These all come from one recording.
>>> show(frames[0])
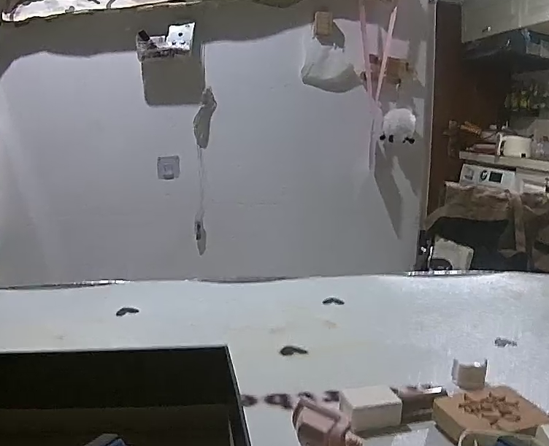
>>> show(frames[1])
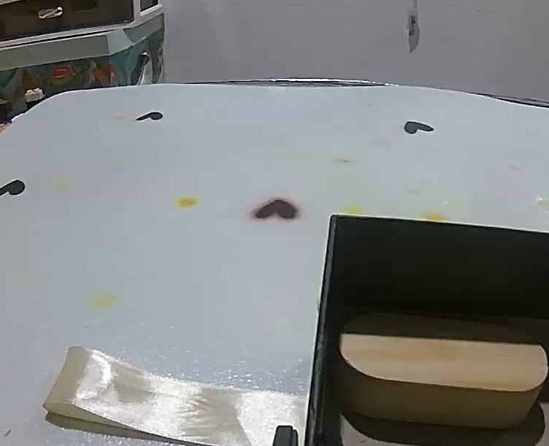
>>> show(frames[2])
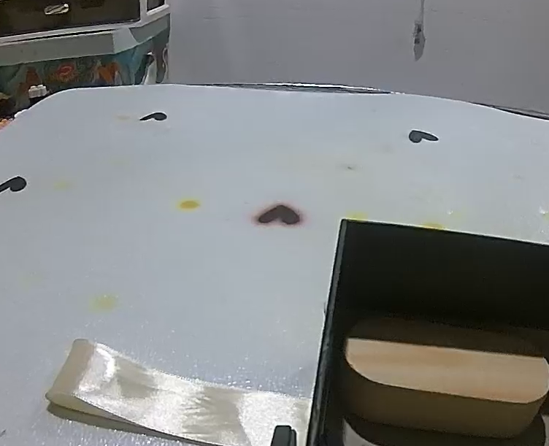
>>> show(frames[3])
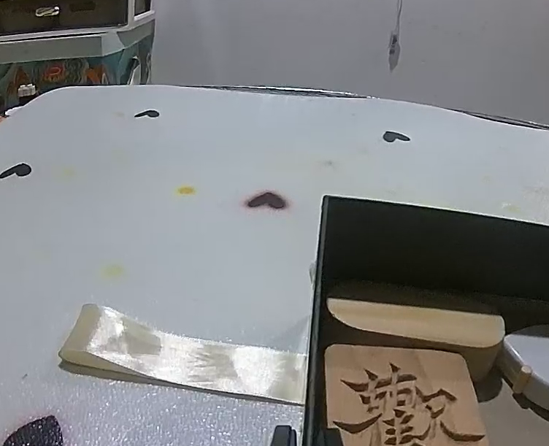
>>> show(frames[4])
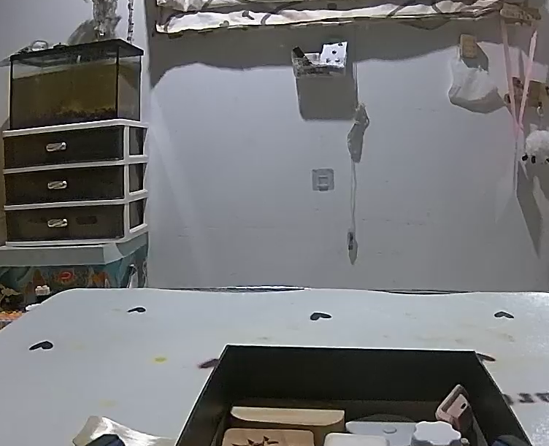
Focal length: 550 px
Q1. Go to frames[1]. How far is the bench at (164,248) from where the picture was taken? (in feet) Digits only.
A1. 1.1

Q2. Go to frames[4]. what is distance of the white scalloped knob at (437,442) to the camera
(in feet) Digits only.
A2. 0.9

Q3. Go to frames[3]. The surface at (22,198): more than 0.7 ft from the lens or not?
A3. yes

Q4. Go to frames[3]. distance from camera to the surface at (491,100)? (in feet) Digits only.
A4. 4.0

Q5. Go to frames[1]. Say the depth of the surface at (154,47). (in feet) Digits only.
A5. 3.7

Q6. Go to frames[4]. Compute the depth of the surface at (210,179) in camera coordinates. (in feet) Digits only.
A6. 4.7

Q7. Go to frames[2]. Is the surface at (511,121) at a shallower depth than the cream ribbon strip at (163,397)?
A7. no

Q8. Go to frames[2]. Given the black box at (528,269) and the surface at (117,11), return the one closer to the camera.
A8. black box at (528,269)

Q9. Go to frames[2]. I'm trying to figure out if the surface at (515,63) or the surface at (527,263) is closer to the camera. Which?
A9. surface at (527,263)

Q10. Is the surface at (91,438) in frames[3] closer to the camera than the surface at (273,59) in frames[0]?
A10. yes

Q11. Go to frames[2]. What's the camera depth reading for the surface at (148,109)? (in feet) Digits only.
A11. 1.8

